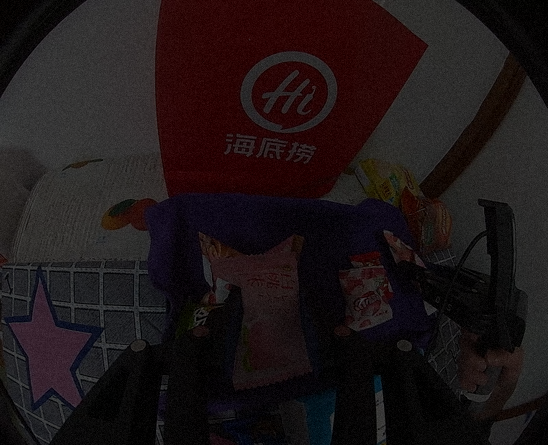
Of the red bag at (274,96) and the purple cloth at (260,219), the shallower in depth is the red bag.
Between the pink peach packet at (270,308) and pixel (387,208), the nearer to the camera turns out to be the pink peach packet at (270,308).
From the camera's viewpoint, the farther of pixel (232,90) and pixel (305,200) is pixel (305,200).
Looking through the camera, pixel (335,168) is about 24.4 cm away.
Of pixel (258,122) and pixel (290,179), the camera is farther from pixel (290,179).
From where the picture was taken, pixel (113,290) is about 16.6 cm away.
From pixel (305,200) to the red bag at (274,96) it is 13.5 cm.
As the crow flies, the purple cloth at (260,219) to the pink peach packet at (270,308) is 14.5 cm.
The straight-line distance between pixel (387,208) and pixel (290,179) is 17.5 cm.
